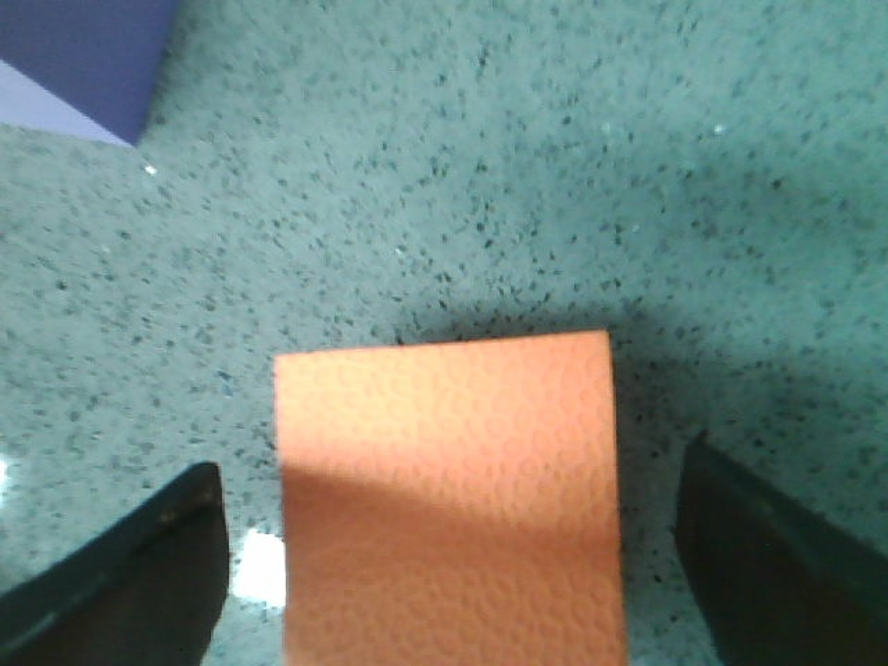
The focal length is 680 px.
Prompt: what correction lines the end effector up with the orange block? horizontal and vertical
Answer in centimeters. Answer in JSON. Positive means right and down.
Response: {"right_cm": -0.1, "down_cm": 0.0}

